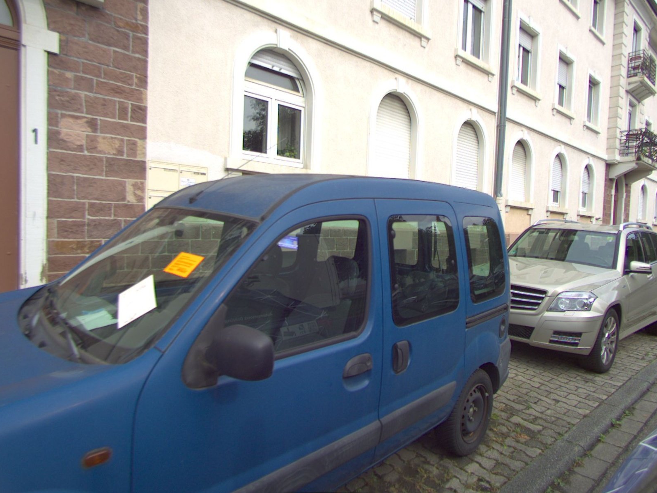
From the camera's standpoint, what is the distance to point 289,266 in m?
2.64

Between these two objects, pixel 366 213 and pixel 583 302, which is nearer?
pixel 366 213

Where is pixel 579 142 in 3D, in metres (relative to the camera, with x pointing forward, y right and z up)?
(13.50, 8.25, 3.29)

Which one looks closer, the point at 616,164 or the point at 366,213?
the point at 366,213

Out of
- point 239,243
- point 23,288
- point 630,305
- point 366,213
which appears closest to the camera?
point 239,243

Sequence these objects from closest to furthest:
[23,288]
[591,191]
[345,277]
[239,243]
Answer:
[239,243], [23,288], [345,277], [591,191]

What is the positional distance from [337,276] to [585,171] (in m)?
14.8

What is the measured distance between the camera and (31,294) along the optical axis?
2070 millimetres

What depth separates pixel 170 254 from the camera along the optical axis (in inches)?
65.8

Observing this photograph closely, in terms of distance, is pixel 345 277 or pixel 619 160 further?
pixel 619 160

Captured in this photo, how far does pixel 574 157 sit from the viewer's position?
1350 cm

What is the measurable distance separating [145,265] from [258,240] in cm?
57

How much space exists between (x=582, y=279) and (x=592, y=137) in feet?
41.0

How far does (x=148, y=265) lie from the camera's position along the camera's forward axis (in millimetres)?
1723

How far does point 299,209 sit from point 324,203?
113 millimetres

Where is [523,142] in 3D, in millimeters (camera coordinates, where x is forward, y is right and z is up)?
(11297, 5378, 2770)

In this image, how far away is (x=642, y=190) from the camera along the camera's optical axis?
19081 millimetres

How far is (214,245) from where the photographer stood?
161 cm

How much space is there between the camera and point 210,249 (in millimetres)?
1594

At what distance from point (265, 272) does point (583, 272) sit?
3895 millimetres

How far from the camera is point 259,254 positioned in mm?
2824

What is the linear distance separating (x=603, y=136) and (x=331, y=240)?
17.4m

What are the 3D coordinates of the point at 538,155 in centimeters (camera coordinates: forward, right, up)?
(1174, 603, 252)
